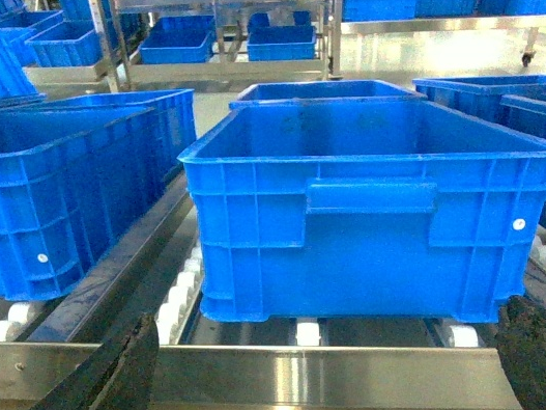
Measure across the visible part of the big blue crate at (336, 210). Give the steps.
True size ≈ 29.4 cm
Edge pixels: (198, 210), (540, 210)
Size in the image = 540 - 198 = 342 px
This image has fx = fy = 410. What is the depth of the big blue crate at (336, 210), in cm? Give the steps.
Distance from the camera = focal length * true size / size in the image = 410 * 29.4 / 342 = 35.2 cm
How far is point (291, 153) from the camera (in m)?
0.759
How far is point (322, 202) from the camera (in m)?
0.325
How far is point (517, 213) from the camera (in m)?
0.348
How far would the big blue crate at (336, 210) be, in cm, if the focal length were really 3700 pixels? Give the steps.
Distance from the camera = focal length * true size / size in the image = 3700 * 29.4 / 342 = 318.1 cm
